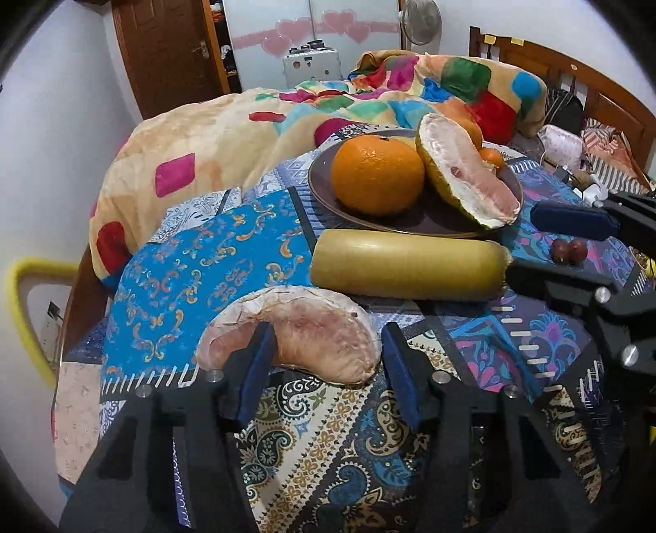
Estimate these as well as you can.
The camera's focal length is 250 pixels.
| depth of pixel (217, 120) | 51.8 centimeters |
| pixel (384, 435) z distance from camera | 9.4 centimeters |
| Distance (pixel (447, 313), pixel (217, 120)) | 65.3 centimeters |
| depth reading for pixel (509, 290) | 13.1 centimeters |
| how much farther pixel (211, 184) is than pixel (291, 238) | 18.4 centimeters |
